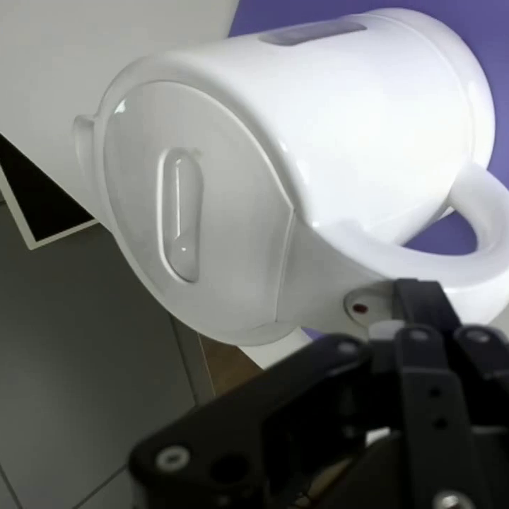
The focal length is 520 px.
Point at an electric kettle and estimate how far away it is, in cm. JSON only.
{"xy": [281, 145], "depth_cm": 17.1}
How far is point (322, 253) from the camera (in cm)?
17.6
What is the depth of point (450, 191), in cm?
27.1
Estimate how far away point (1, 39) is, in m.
0.547
